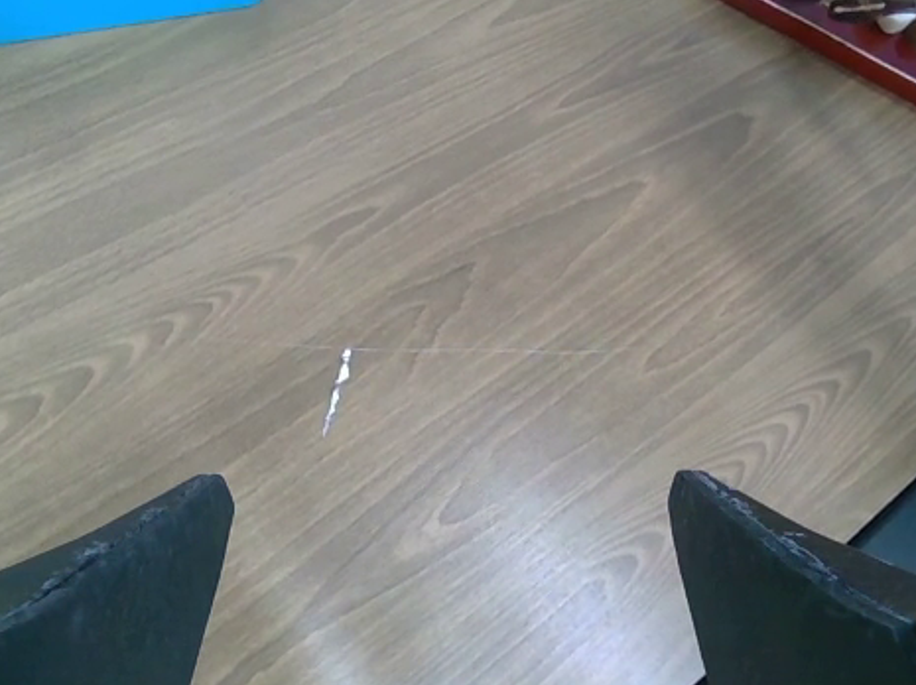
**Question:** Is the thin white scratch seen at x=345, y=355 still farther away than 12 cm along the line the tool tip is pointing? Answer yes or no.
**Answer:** yes

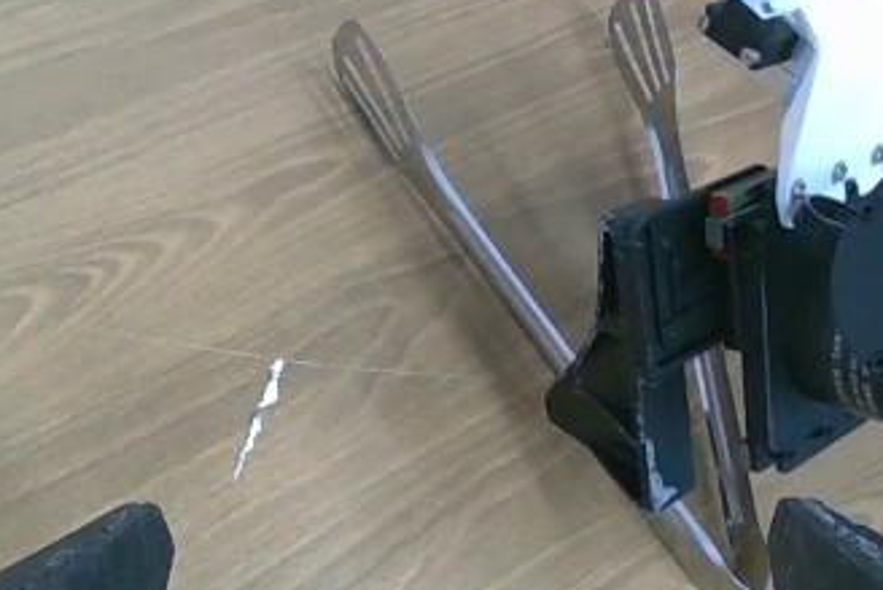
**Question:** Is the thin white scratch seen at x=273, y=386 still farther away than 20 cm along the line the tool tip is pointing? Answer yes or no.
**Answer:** no

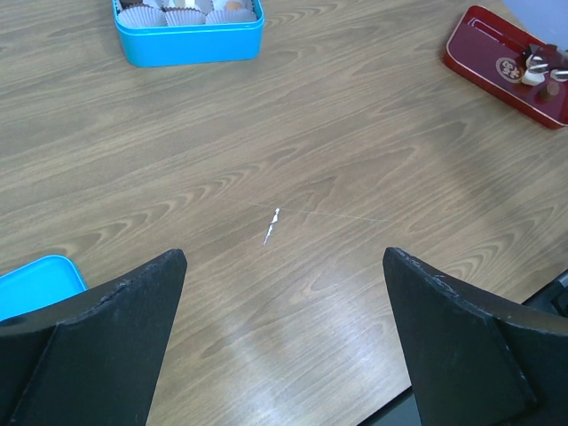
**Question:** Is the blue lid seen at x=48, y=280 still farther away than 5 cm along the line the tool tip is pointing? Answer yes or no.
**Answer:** yes

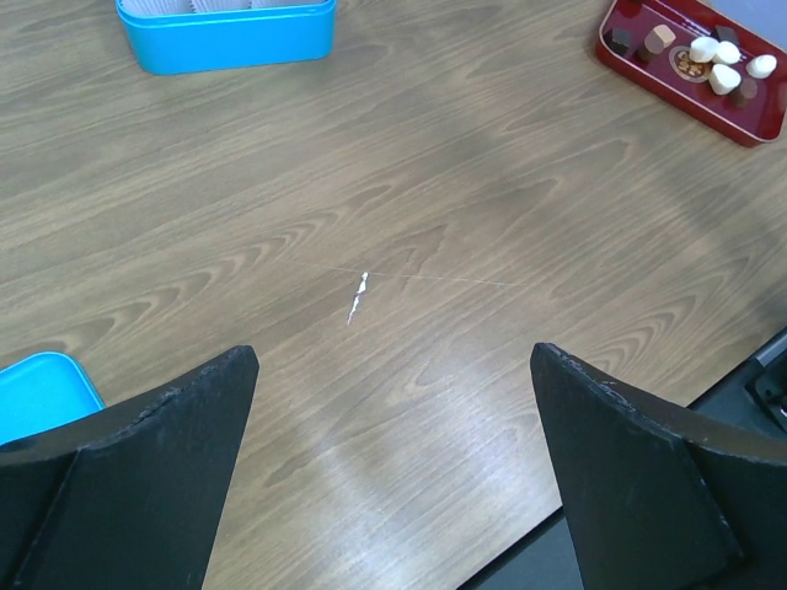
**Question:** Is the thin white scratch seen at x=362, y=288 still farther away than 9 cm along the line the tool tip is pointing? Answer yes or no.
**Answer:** yes

